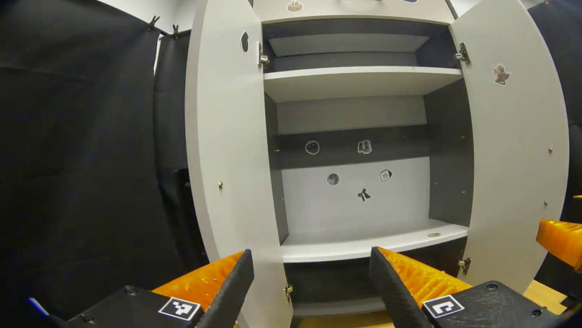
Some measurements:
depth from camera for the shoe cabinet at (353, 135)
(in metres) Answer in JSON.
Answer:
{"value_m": 0.623}
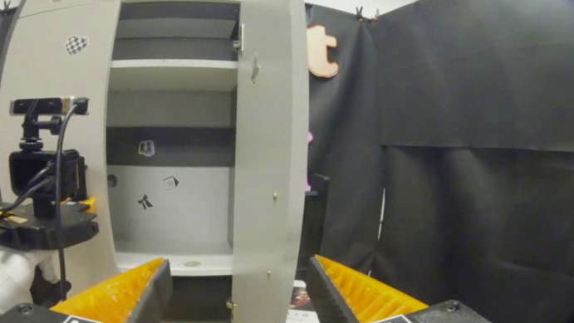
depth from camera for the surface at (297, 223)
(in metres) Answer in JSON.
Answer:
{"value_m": 0.225}
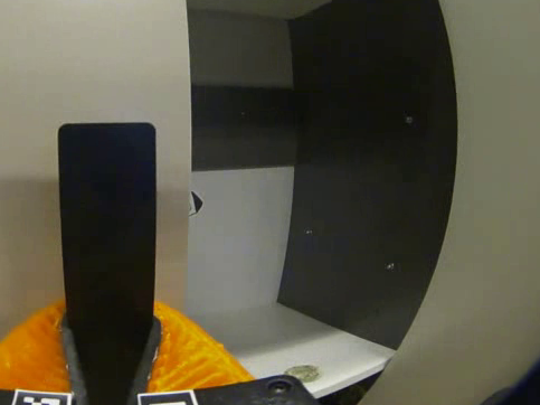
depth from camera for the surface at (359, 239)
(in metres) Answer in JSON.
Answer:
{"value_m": 0.391}
